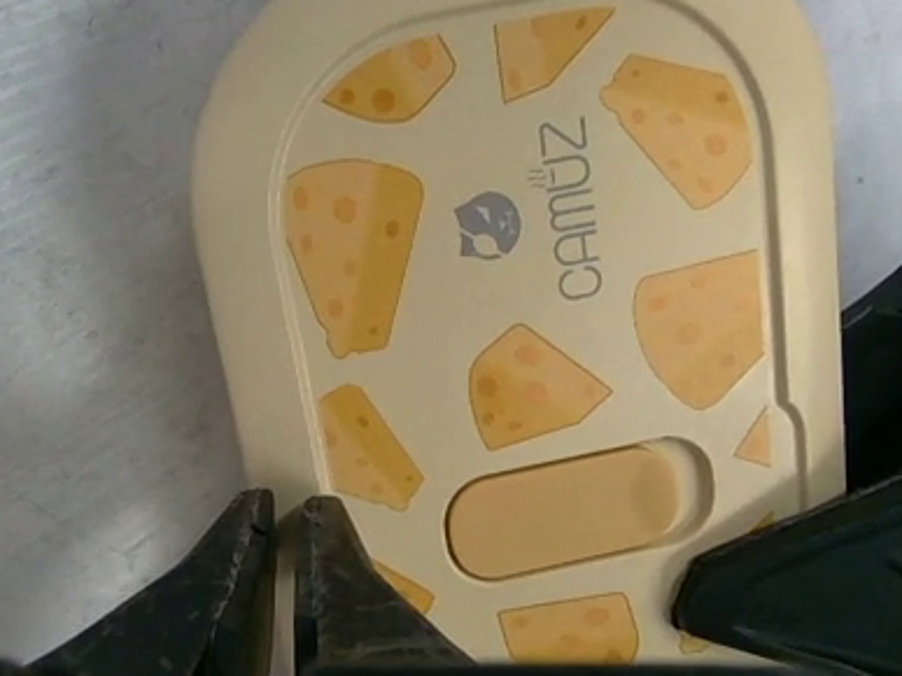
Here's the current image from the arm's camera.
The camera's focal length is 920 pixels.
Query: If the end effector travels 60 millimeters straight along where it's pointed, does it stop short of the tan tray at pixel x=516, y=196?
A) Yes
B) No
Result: B
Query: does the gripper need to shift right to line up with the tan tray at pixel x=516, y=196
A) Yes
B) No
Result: A
